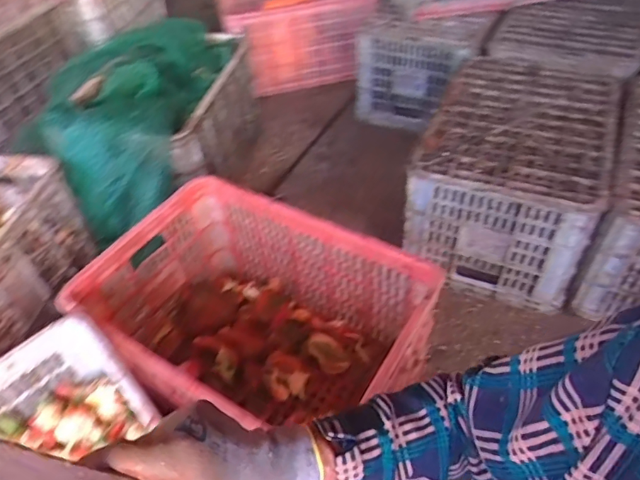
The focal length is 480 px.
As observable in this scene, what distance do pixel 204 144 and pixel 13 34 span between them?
35.87 inches

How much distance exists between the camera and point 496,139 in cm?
99.5

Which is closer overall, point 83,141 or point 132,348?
point 132,348

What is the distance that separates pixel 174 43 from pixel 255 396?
102.0 centimetres

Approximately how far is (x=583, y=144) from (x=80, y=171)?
1.061m

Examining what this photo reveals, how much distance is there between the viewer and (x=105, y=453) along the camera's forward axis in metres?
0.306

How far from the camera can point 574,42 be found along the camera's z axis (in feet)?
4.097

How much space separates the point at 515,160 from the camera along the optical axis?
3.110ft

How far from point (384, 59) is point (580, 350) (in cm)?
132.0

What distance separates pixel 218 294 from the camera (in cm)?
106.0

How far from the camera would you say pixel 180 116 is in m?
1.226

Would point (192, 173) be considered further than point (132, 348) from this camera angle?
Yes

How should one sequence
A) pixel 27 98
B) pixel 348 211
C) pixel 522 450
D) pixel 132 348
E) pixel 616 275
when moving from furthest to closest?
pixel 27 98 > pixel 348 211 > pixel 616 275 > pixel 132 348 > pixel 522 450

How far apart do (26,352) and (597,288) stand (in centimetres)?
99.4

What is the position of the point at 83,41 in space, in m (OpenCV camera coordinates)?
(-0.943, -0.790, 1.929)

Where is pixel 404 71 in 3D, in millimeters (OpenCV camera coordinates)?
(255, -510, 1467)

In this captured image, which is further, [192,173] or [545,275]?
[192,173]

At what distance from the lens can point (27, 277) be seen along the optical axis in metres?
0.966

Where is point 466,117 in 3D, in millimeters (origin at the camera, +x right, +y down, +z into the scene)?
(318, -266, 1055)

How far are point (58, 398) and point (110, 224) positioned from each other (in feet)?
1.552

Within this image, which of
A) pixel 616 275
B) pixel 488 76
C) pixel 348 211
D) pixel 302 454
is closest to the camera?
pixel 302 454

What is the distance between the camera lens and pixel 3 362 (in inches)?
26.75

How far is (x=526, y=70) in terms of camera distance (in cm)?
119.7
